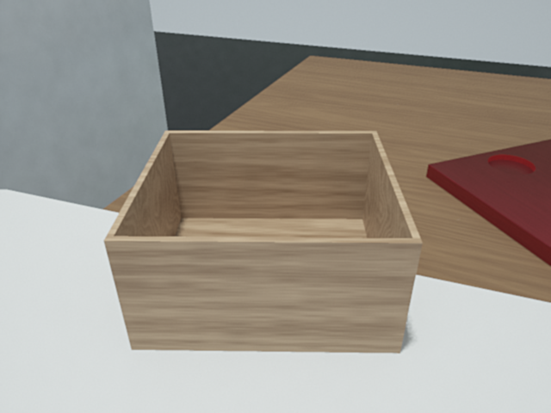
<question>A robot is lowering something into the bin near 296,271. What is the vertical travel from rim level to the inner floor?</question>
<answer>3.0 inches.</answer>
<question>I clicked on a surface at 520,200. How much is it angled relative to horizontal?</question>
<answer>0°.</answer>
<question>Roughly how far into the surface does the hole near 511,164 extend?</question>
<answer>0.2 inches.</answer>
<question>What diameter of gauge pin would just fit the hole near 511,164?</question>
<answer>1.6 inches.</answer>
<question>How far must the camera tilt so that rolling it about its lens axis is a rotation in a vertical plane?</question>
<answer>32°.</answer>
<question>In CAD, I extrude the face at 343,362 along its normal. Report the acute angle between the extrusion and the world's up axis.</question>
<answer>0°.</answer>
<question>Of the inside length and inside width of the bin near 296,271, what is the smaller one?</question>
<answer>5.1 inches.</answer>
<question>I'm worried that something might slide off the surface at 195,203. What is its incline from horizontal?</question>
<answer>90°.</answer>
